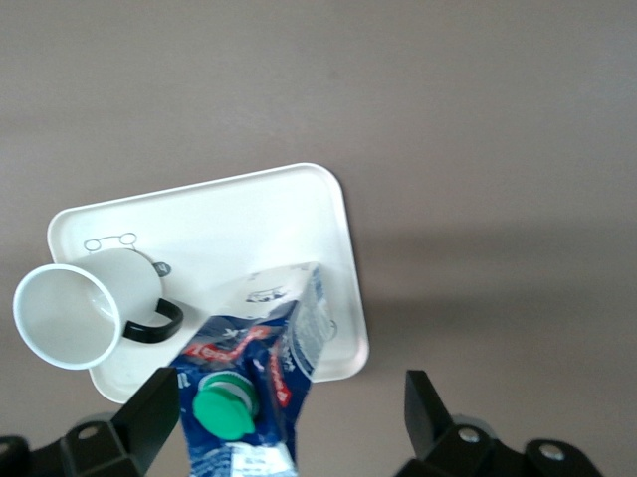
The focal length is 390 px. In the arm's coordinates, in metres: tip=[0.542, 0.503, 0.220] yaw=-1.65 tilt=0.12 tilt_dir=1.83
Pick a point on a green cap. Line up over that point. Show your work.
Green cap: pixel (226, 402)
Spot straight below the gripper: (333, 265)
Gap right in the picture ≈ -0.038 m
Gap up in the picture ≈ -0.024 m
Picture right, in the arm's axes = (cos(yaw), sin(yaw)) = (cos(-1.65), sin(-1.65)) = (-0.079, -0.997)
Picture up, in the arm's axes = (-sin(yaw), cos(yaw)) = (0.997, -0.079)
Move = gap right × picture right + gap up × picture up = -0.038 × (-0.079, -0.997) + (-0.024) × (0.997, -0.079) = (-0.021, 0.040) m
New position = tip + move = (0.542, 0.503) + (-0.021, 0.040) = (0.521, 0.543) m
Length of the move = √((-0.021)² + 0.040²) = 0.045 m
Lined up already (within 0.02 m)? 0.045 ≥ 0.02, so no
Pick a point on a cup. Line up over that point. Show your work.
Cup: pixel (76, 307)
Spot straight below the gripper: (333, 265)
Gap right in the picture ≈ -0.259 m
Gap up in the picture ≈ -0.042 m
Picture right, in the arm's axes = (cos(yaw), sin(yaw)) = (cos(-1.65), sin(-1.65)) = (-0.079, -0.997)
Picture up, in the arm's axes = (-sin(yaw), cos(yaw)) = (0.997, -0.079)
Move = gap right × picture right + gap up × picture up = -0.259 × (-0.079, -0.997) + (-0.042) × (0.997, -0.079) = (-0.021, 0.262) m
New position = tip + move = (0.542, 0.503) + (-0.021, 0.262) = (0.521, 0.765) m
Length of the move = √((-0.021)² + 0.262²) = 0.263 m
Lined up already (within 0.02 m)? 0.263 ≥ 0.02, so no
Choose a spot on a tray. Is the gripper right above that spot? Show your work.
Tray: pixel (209, 234)
Spot straight below the gripper: (333, 265)
Gap right in the picture ≈ -0.125 m
Gap up in the picture ≈ 0.031 m
Picture right, in the arm's axes = (cos(yaw), sin(yaw)) = (cos(-1.65), sin(-1.65)) = (-0.079, -0.997)
Picture up, in the arm's axes = (-sin(yaw), cos(yaw)) = (0.997, -0.079)
Move = gap right × picture right + gap up × picture up = -0.125 × (-0.079, -0.997) + 0.031 × (0.997, -0.079) = (0.041, 0.122) m
New position = tip + move = (0.542, 0.503) + (0.041, 0.122) = (0.583, 0.625) m
Length of the move = √(0.041² + 0.122²) = 0.129 m
Lined up (within 0.02 m)? 0.129 ≥ 0.02, so no
